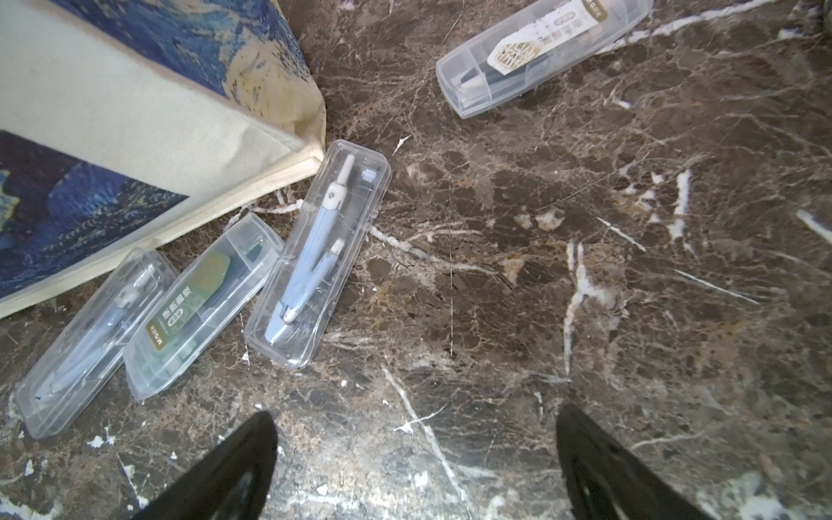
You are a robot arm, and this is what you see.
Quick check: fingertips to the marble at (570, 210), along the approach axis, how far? approx. 108 millimeters
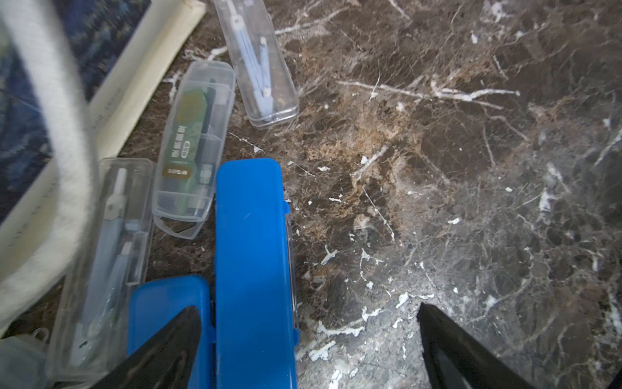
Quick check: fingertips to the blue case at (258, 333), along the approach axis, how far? approx. 27 millimeters
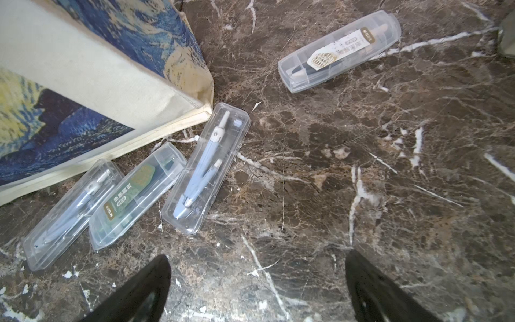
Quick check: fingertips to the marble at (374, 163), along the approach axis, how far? approx. 99 millimeters
